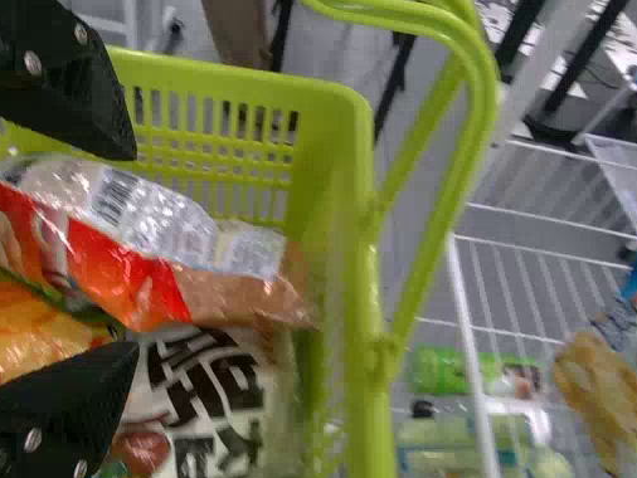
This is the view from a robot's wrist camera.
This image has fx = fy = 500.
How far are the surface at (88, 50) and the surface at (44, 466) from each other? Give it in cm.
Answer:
10.9 cm.
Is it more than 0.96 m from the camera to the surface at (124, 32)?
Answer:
Yes.
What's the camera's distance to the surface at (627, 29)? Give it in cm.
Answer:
300.2 cm.
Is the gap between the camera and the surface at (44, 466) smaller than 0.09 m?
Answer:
No.
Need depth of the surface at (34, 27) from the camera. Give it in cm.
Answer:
11.7 cm.
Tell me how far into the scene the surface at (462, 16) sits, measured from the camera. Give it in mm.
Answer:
144 mm.
